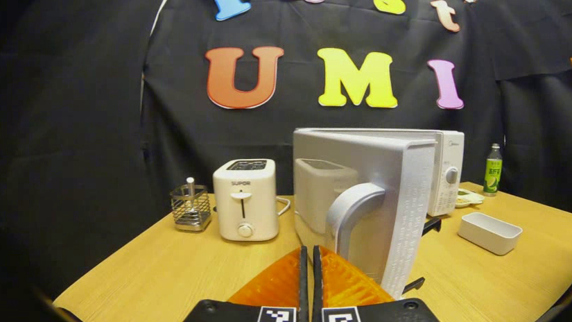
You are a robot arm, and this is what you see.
Can you tell if the white tray seen at (489, 232) is more than 55 centimeters away from the camera? Reply YES or NO. Don't guess: give "absent" if it isn't shown.
NO
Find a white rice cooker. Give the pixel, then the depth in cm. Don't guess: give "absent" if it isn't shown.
absent
